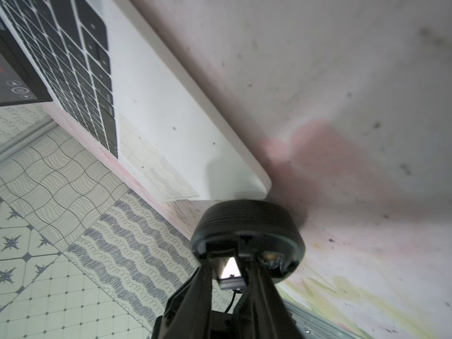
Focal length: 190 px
The side-to-side move that centers the gripper on the laptop @ (114, 78) is 6.3 cm to the left.
In the camera picture, the jaws need to travel toward the laptop @ (114, 78) by going up.
Measured from the camera, the laptop @ (114, 78) is 10.2 cm away.
